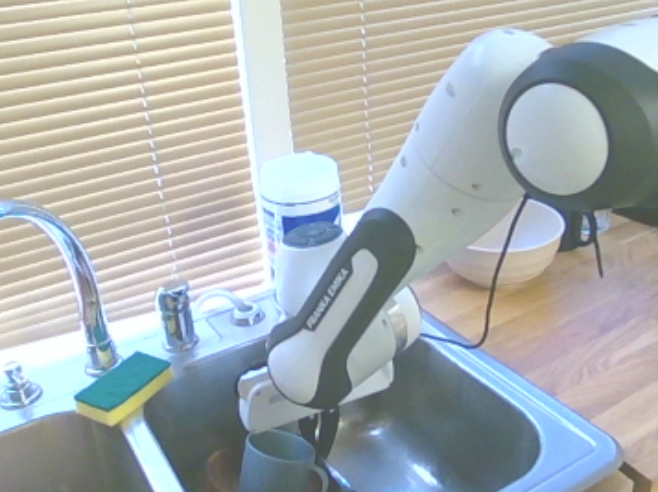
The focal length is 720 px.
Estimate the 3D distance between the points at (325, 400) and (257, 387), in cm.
17.4
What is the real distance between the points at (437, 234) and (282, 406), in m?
0.38
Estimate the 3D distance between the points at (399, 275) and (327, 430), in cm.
40.7
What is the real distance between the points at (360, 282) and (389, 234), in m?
0.06
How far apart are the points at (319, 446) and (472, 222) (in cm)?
47.7
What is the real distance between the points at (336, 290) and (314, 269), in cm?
13.9
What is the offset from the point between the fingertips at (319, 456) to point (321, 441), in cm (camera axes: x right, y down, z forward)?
0.3, -2.6, -1.8
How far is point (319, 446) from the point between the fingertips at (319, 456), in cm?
3.2
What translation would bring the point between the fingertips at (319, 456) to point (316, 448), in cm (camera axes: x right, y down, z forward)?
-0.4, -1.8, -2.6
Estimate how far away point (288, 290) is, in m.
0.80
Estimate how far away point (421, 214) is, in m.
0.60
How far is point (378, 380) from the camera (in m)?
0.93
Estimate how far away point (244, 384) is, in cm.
85.3
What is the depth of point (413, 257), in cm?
60.2
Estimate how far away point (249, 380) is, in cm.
85.4
